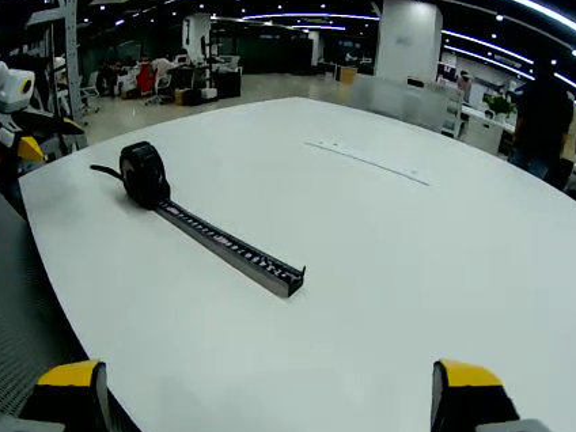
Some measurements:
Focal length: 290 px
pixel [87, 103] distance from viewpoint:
4124 millimetres
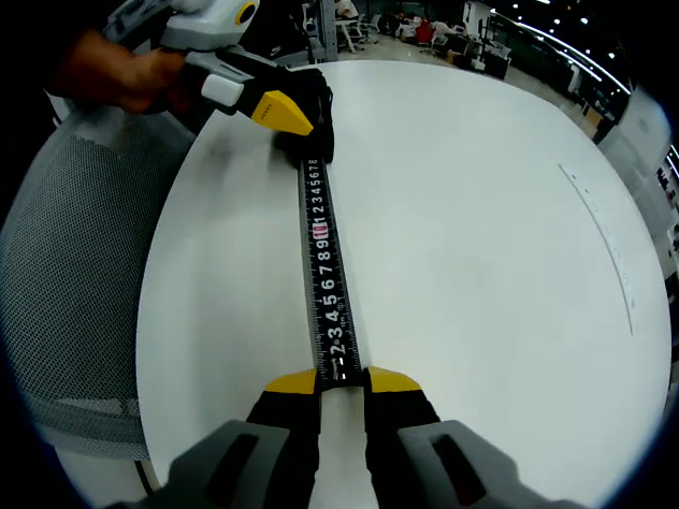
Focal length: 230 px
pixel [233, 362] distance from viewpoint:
129 millimetres
